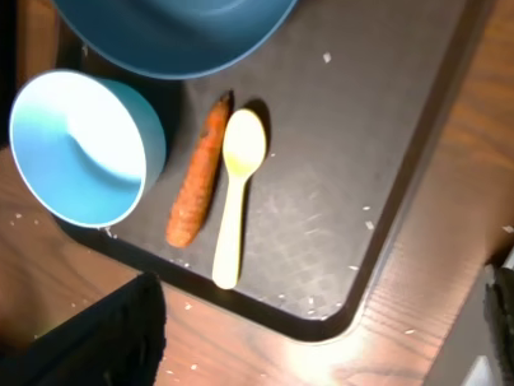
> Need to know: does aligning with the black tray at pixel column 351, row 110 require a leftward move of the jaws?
No
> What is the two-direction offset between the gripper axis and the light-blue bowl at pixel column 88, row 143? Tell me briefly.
You'd move 20.2 cm to the left and 6.8 cm down.
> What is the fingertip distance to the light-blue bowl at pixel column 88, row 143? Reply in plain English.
Straight-line range from the fingertips to the light-blue bowl at pixel column 88, row 143: 33.3 cm.
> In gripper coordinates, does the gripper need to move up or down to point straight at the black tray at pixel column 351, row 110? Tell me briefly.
It's down.
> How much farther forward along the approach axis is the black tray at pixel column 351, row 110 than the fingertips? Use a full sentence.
The axial distance from the jaws to the black tray at pixel column 351, row 110 is 21.2 cm.
